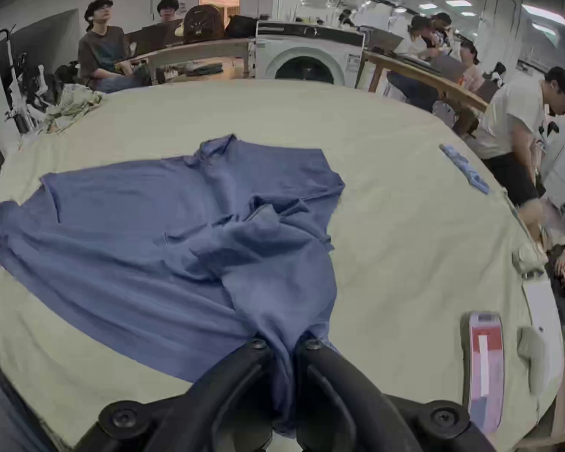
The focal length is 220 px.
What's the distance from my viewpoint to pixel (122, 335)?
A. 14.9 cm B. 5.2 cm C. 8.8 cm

A

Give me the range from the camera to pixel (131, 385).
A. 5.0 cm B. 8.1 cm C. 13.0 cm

C

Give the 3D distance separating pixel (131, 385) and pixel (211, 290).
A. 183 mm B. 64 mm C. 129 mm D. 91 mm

C

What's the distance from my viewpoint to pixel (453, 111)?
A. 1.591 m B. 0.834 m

A

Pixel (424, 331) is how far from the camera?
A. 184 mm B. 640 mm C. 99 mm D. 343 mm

A

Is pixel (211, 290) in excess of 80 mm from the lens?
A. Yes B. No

A

